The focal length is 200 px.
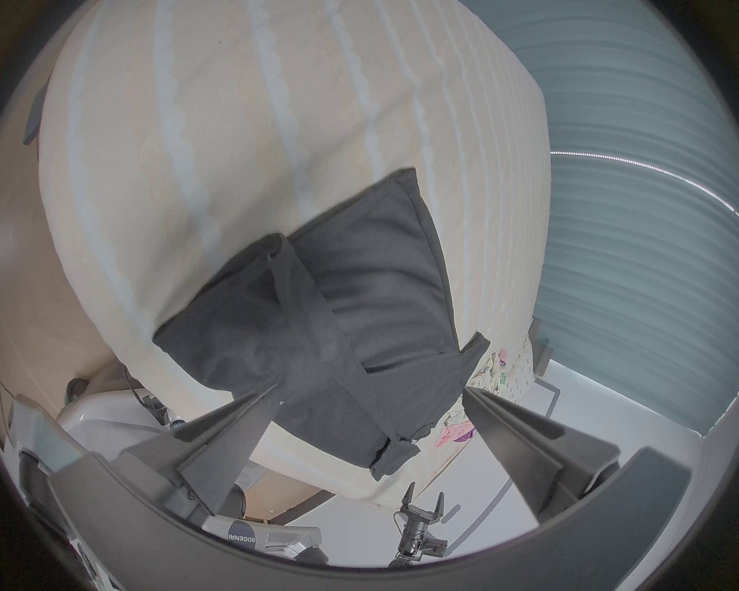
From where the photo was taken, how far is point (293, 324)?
0.15 meters

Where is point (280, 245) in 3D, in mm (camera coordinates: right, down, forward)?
(-66, -37, 138)

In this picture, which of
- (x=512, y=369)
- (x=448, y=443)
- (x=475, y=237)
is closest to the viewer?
(x=475, y=237)

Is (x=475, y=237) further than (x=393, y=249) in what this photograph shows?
Yes

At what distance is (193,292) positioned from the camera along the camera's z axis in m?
0.11

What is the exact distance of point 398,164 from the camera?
182 millimetres

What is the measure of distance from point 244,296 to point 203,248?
45 millimetres

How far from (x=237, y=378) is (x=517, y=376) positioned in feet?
5.01

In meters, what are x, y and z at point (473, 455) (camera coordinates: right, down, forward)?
(0.694, 1.059, 1.003)

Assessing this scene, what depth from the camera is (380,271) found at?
0.20 meters

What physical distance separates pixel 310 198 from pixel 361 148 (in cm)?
6.8

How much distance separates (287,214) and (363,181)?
0.08 meters

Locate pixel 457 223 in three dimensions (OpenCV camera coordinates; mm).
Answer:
(130, -107, 271)

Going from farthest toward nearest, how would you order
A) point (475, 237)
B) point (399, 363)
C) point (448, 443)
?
point (448, 443), point (475, 237), point (399, 363)

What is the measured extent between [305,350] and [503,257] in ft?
1.61

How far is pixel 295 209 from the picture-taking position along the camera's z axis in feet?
0.46

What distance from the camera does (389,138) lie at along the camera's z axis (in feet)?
0.54

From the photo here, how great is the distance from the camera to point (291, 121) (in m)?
0.11

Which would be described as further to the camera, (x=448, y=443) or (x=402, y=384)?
(x=448, y=443)

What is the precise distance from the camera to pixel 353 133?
0.471 ft

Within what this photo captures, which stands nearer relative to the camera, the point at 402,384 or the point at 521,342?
the point at 402,384

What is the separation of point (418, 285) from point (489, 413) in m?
0.19

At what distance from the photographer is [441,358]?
353 mm
